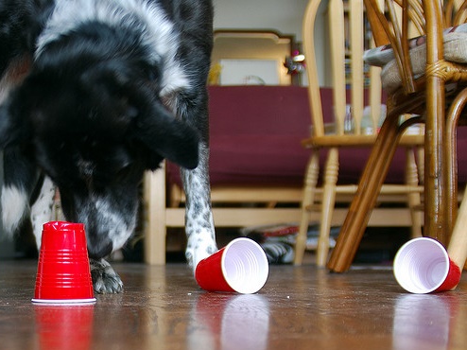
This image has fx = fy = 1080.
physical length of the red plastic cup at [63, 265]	0.12 meters
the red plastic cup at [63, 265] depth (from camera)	1.61 meters
